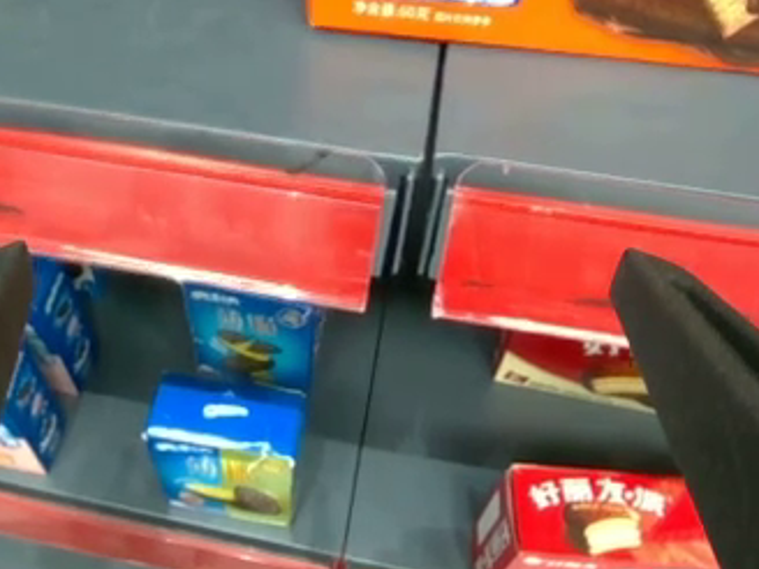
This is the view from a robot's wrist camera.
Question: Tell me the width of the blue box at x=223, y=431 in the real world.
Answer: 9.9cm

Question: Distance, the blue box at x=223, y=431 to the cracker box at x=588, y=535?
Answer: 23.2cm

